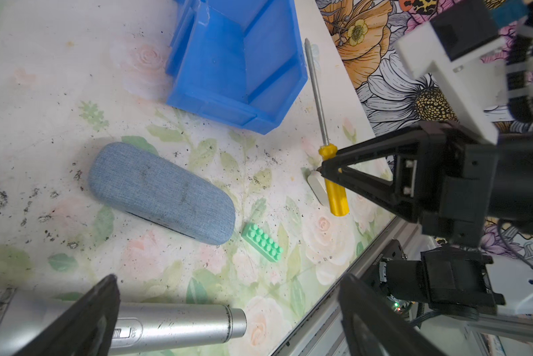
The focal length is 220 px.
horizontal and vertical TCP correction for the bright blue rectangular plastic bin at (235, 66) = 0.3 in right, then 2.0 in up
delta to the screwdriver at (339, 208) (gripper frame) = 4.4 in right, then 2.2 in down, then 4.9 in forward
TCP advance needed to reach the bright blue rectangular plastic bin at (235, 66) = 14.0 in
